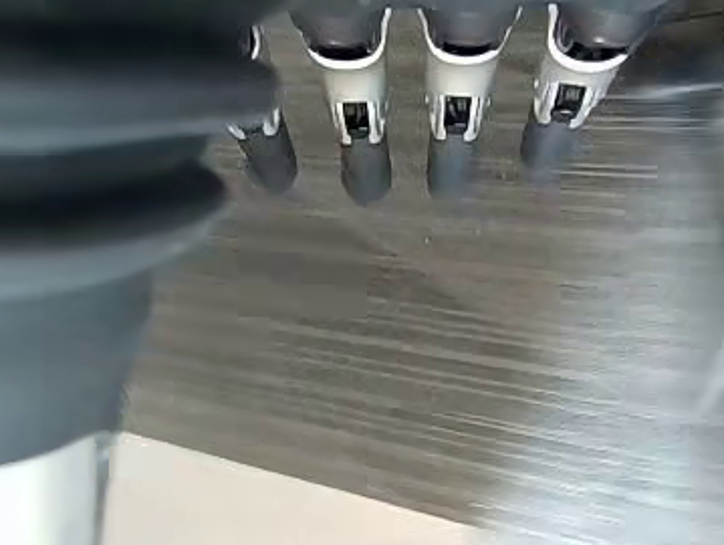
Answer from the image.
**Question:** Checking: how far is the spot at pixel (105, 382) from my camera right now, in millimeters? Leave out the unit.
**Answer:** 79

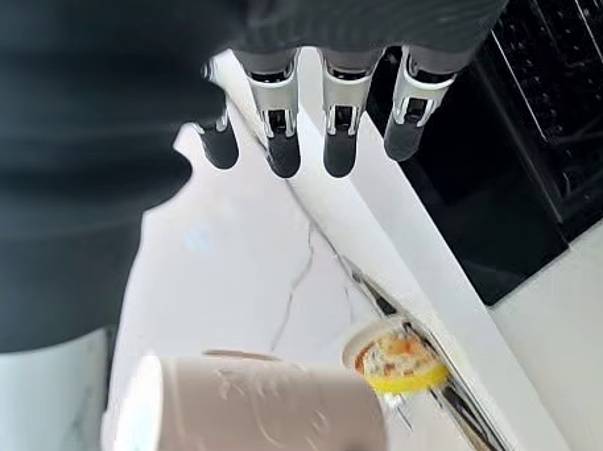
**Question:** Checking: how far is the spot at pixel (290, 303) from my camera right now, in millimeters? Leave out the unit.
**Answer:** 982

